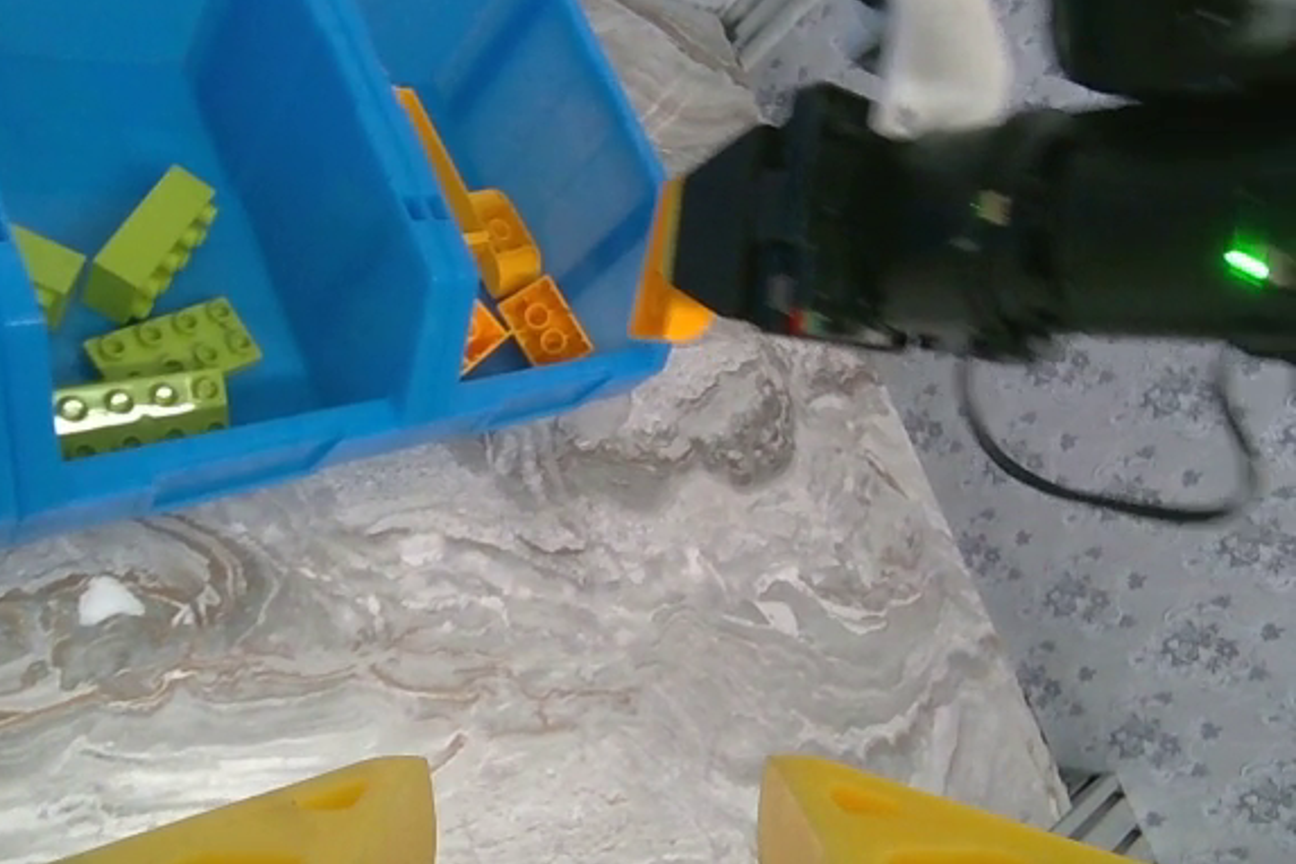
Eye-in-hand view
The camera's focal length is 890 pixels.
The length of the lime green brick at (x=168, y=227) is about 6.9 centimetres.
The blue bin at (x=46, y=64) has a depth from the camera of 39.1 centimetres.
